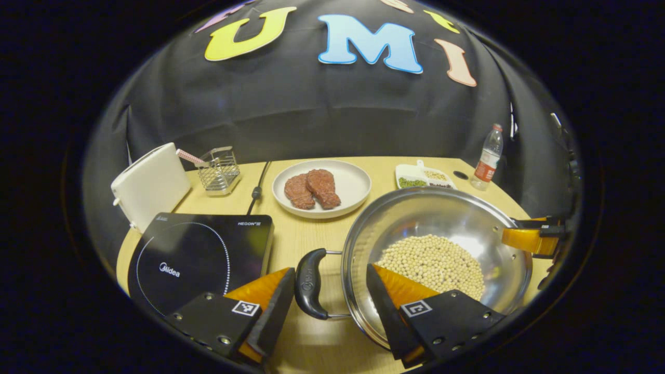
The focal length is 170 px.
Is distance camera to the spot at (217, 191) smaller than 20 cm?
no
Is distance camera to the spot at (406, 235) smaller than 10 cm?
no
Is distance camera to the spot at (216, 261) smaller than 30 cm?
yes
Is distance camera to the spot at (357, 129) smaller than 120 cm?
yes
Is distance camera to the spot at (383, 135) smaller than 20 cm?
no
Is distance camera to the spot at (311, 288) smaller than 6 cm?
no
From where this photo was taken, how far away is the spot at (289, 145) in centimeters? Roughly is fine. Answer in a sentence.
The spot at (289, 145) sits about 54 cm away.
